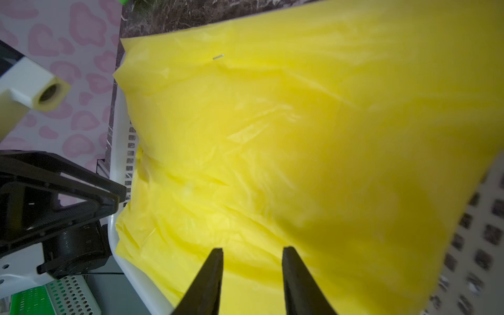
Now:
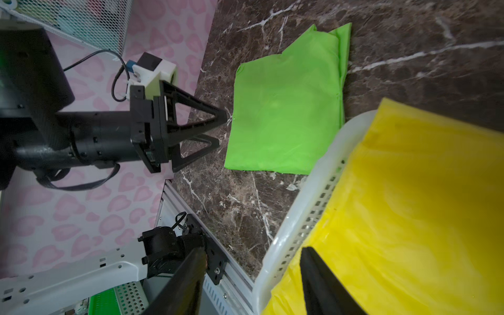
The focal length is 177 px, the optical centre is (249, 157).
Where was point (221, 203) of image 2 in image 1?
hidden
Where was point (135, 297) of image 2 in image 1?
[74, 292]
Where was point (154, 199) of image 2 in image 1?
hidden
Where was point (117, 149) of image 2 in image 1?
moved
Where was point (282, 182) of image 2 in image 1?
hidden
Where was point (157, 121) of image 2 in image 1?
out of view
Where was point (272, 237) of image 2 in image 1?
hidden
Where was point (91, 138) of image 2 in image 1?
moved
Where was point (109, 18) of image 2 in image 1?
out of view
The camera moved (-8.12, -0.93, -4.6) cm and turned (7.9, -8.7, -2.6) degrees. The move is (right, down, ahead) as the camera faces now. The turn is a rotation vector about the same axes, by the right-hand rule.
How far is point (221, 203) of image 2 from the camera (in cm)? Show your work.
Match in image 1: hidden, so can't triangulate
Depth: about 45.2 cm
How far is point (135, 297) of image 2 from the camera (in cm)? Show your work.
Match in image 1: (74, 292)
Lens distortion: small, but non-square pixels can throw off triangulation
Depth: about 62.0 cm
